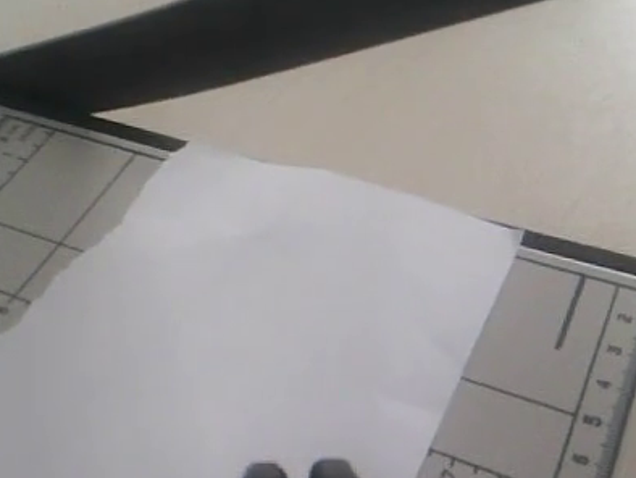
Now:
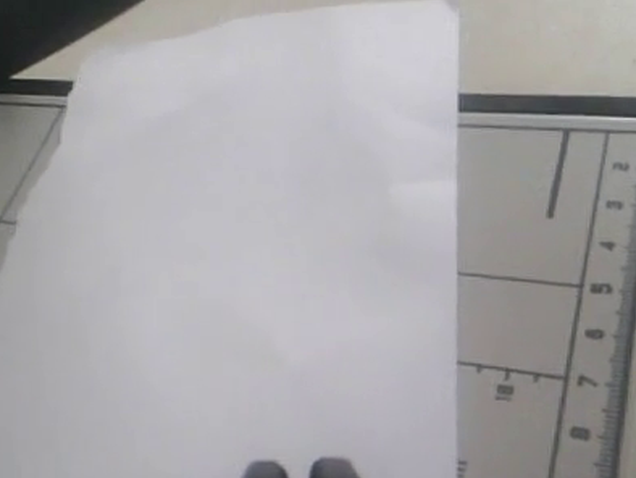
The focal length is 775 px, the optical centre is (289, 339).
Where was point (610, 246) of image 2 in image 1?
[606, 385]
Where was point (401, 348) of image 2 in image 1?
[409, 436]
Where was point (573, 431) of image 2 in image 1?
out of view
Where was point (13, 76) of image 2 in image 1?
[95, 114]
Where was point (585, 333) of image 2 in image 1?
[572, 457]
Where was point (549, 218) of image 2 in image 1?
[556, 350]
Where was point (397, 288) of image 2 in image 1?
[414, 382]
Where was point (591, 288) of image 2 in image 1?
[584, 418]
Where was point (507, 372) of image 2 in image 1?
[500, 477]
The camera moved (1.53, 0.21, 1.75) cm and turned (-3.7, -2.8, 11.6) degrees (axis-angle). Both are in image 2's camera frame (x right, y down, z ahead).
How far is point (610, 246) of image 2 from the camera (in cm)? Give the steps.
In image 1: (606, 385)
Lens distortion: small
Without the rotation = (606, 385) rotated by (3.7, 2.8, -11.6) degrees = (649, 266)
Shift in x = 649 - 610 = 39 px
Pixels from centre = 649 - 289 = 360 px
Depth = (focal length · move right - pixels from centre · move ahead) / shift = (775 · 1.53 - 360 · 1.75) / 39 = (1185.75 - 630) / 39 = 555.75 / 39 = 14.2 cm
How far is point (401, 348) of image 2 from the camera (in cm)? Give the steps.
In image 1: (409, 436)
Lens distortion: small
Without the rotation = (409, 436) rotated by (3.7, 2.8, -11.6) degrees = (459, 357)
Shift in x = 459 - 401 = 58 px
Pixels from centre = 459 - 289 = 170 px
Depth = (focal length · move right - pixels from centre · move ahead) / shift = (775 · 1.53 - 170 · 1.75) / 58 = (1185.75 - 297.5) / 58 = 888.25 / 58 = 15.3 cm
